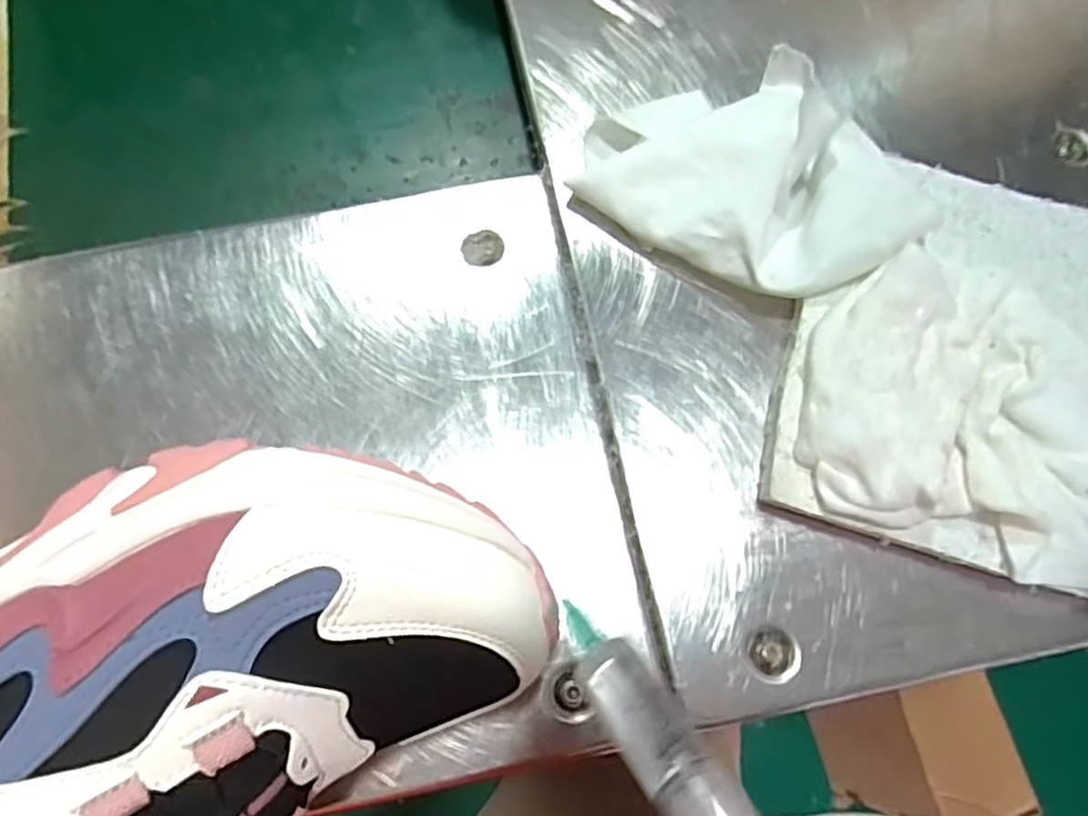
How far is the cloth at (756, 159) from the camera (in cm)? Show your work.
Edges: (566, 183), (939, 220)
Actual size ≈ 15.4 cm
Size in pixels = √((939 - 566)² + (220 - 183)²) = 375 px
Focal length ≈ 730 px
Depth = focal length · actual size / size in pixels = 730 · 15.4 / 375 = 30.0 cm
